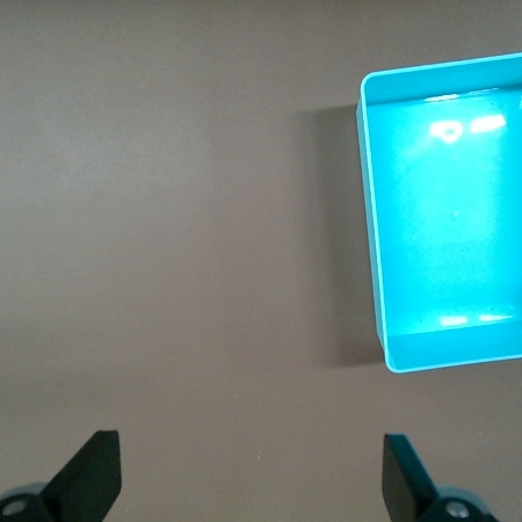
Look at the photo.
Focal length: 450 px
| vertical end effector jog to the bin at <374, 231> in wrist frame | 7.4cm up |
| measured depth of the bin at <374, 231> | 49.6cm |
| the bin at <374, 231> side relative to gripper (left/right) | right |
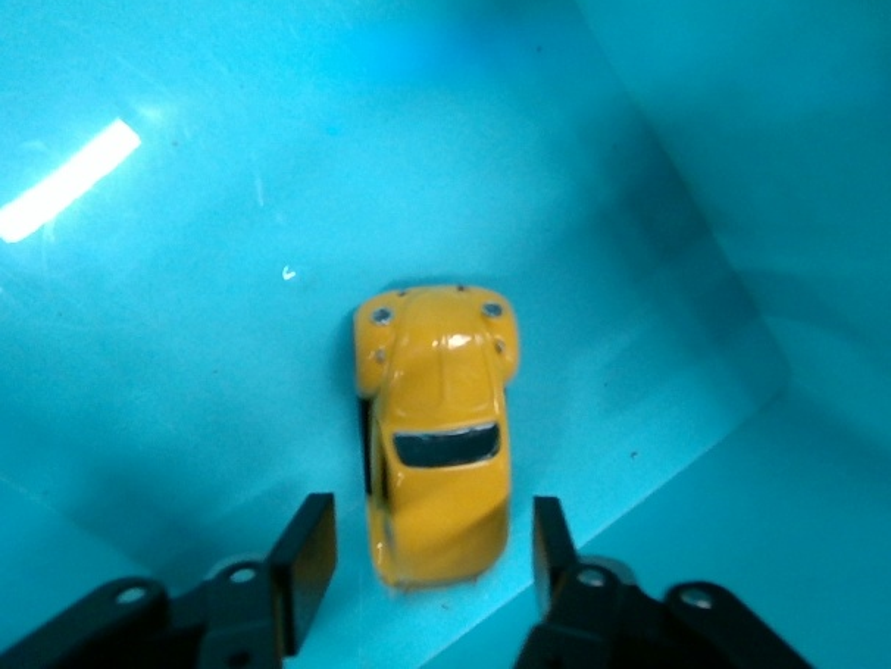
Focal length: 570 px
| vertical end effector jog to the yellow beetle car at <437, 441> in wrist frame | 2.7cm up |
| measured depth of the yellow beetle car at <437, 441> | 15.5cm |
